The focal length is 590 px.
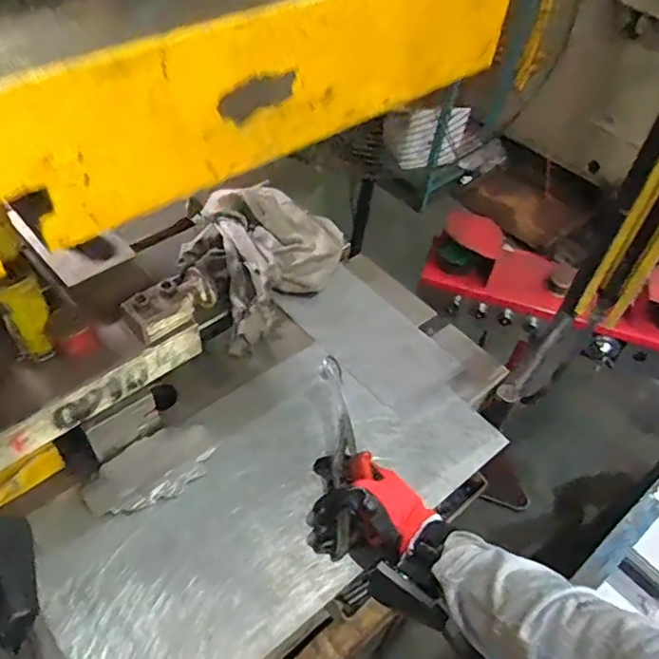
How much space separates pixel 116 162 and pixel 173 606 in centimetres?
44.5

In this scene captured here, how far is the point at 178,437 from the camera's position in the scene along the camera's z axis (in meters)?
0.67

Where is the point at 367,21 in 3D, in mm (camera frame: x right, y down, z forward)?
(22, -185, 355)

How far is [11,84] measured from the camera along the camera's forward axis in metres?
0.24

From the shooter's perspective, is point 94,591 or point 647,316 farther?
point 647,316

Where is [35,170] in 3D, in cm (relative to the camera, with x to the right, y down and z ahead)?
(-13.3, -7.2, 26.8)

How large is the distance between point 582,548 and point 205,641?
5.069ft

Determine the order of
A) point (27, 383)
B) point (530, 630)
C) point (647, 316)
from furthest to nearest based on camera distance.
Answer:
point (647, 316) > point (27, 383) > point (530, 630)

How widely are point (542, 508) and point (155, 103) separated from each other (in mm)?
1798

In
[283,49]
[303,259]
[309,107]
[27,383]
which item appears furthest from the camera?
[303,259]

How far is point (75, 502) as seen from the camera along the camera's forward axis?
611 millimetres

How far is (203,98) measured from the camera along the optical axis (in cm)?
30.5

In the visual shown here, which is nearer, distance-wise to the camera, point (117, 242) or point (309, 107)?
point (309, 107)

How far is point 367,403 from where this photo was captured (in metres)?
0.73

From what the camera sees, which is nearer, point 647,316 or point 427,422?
point 427,422

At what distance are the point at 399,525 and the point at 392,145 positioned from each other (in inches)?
84.69

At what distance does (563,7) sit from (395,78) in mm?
2444

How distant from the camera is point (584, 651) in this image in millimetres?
389

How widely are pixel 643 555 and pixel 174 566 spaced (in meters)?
1.11

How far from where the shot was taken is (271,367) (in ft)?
2.49

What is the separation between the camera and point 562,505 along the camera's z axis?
1769 mm

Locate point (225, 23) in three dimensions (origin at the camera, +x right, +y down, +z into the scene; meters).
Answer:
(-0.051, -0.150, 0.290)

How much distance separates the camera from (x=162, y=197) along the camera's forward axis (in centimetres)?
32.6
